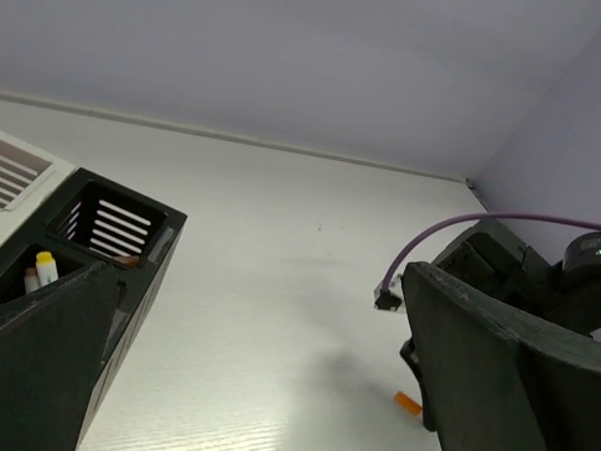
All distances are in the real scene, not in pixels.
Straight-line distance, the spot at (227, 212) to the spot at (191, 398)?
around 0.281 m
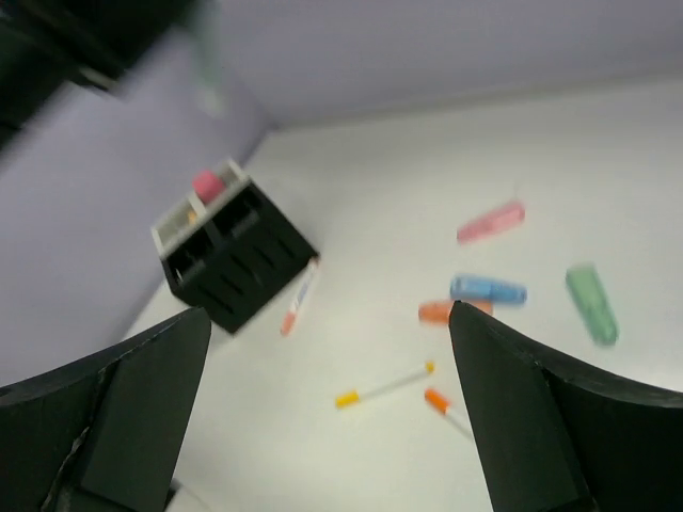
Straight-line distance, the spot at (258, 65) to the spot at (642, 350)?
around 0.885 m
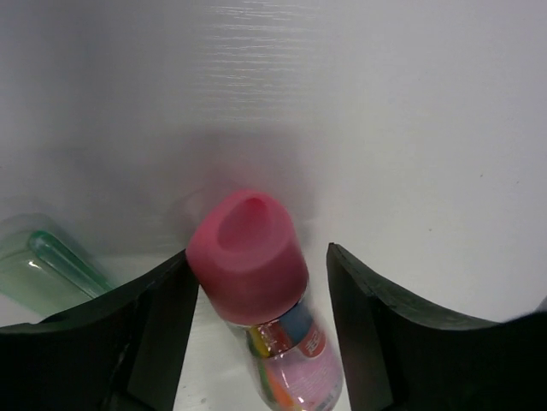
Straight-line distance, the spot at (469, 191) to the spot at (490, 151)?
around 0.025 m
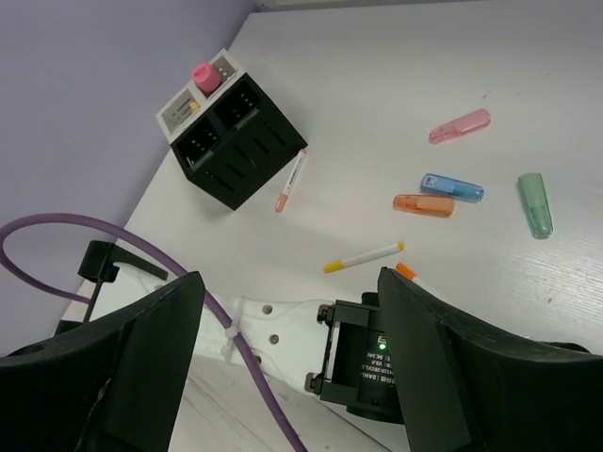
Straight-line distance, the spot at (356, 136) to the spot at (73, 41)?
around 0.564 m
